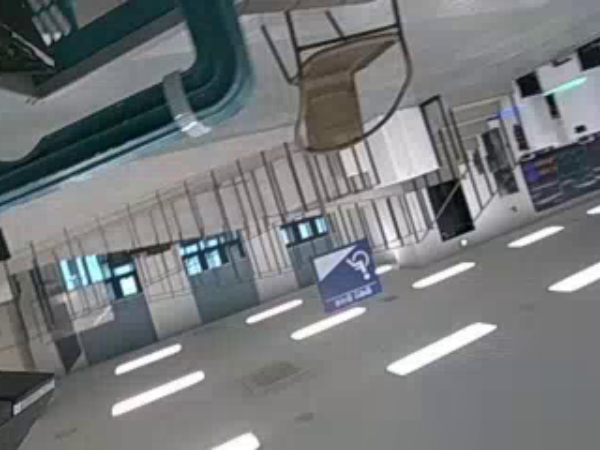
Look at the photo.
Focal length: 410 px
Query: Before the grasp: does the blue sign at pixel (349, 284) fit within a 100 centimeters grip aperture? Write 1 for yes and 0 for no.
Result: 1
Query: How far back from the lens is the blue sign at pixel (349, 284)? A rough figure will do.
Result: 380 centimeters
